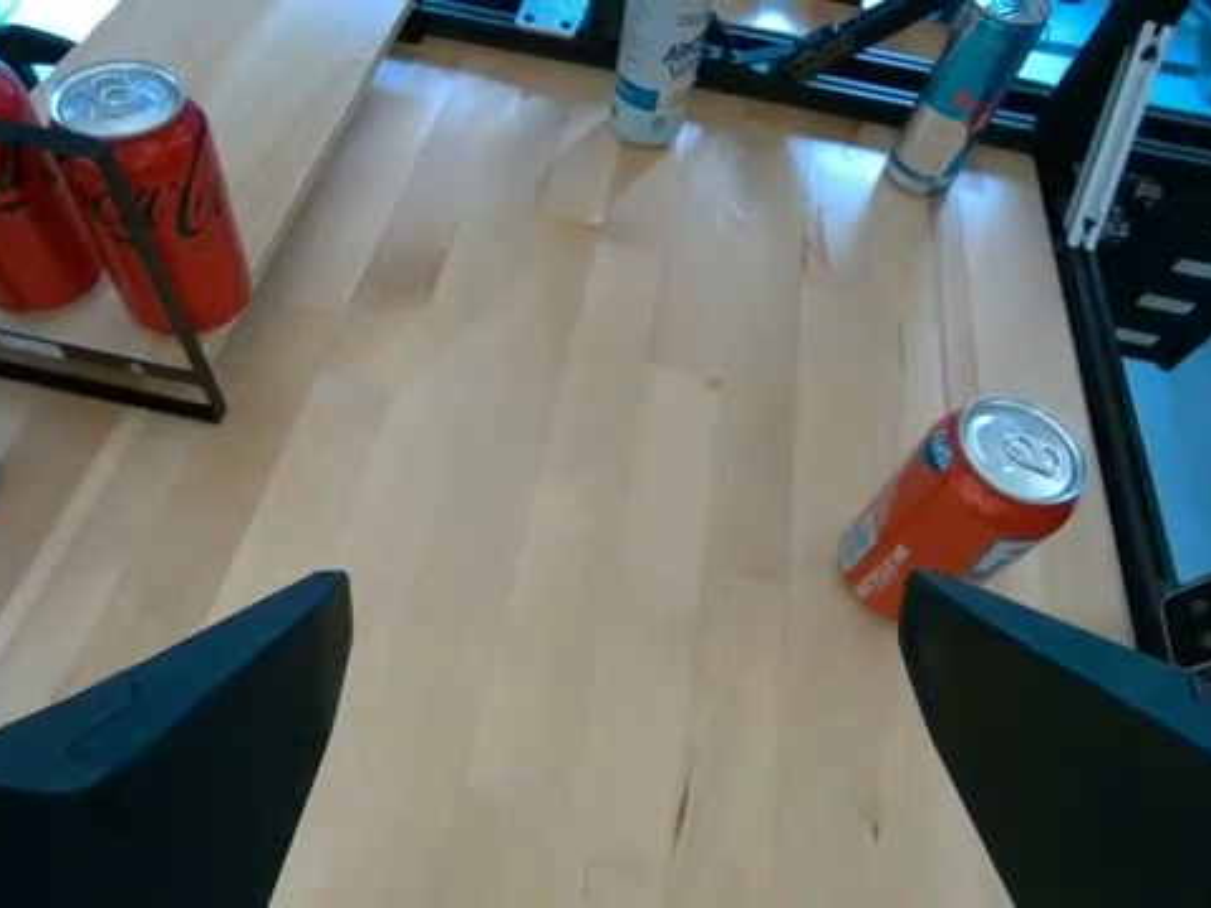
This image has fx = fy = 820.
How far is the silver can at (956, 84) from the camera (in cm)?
55.4
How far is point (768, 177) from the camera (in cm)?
61.4
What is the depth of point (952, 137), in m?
0.58
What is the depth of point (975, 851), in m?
0.37
